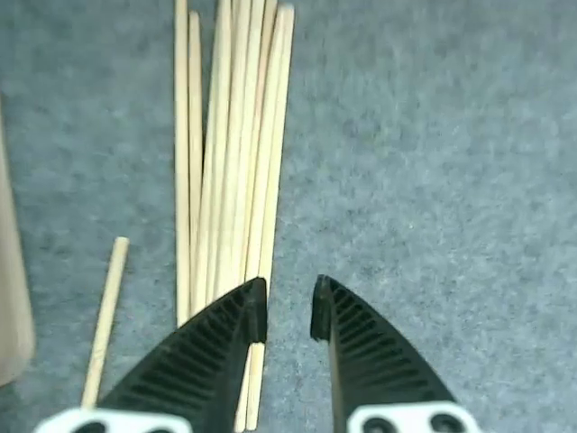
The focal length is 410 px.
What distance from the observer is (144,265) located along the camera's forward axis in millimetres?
182

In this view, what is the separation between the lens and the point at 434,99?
192 mm

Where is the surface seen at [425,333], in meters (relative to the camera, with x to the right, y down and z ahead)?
(0.058, 0.053, 0.185)

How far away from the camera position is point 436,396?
8.0cm

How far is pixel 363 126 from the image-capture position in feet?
0.624

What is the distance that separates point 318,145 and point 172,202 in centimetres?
7.2

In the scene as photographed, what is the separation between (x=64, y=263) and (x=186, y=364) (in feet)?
0.399

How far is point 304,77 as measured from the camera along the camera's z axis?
19.1 centimetres

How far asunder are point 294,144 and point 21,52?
5.27 inches

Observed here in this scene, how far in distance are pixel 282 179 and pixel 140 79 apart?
0.264 ft

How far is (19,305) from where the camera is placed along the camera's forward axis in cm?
17.0

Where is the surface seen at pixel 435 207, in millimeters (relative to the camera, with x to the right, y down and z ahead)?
(64, -4, 188)

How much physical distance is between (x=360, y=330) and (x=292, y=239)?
0.283ft

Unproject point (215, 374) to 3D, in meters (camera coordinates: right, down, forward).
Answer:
(-0.017, 0.034, 0.088)

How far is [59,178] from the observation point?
0.184 m

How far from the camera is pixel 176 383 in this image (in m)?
0.084

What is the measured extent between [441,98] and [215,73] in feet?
0.346

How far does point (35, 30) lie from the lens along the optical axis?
0.620 feet
